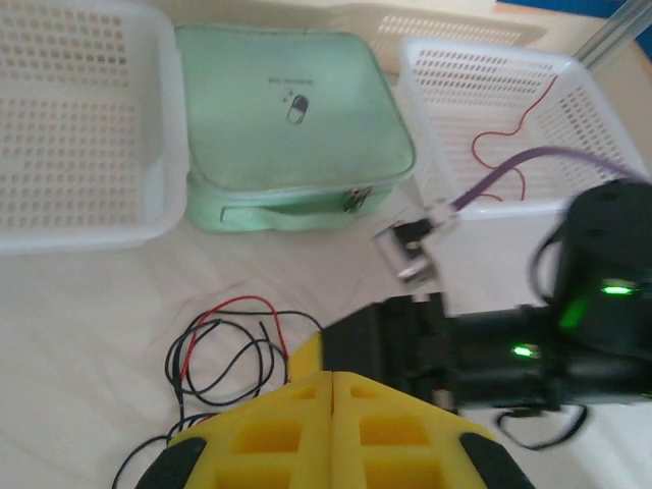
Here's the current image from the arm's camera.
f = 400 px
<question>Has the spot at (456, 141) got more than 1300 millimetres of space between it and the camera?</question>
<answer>No</answer>
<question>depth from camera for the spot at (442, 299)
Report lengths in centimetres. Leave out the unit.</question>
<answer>21.6</answer>
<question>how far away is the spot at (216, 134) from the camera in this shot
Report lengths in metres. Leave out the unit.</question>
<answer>0.384</answer>
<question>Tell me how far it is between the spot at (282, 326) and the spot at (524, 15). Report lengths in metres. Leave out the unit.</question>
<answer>0.604</answer>
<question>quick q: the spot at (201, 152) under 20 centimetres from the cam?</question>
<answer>No</answer>
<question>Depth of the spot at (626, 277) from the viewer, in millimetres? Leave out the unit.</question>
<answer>159</answer>
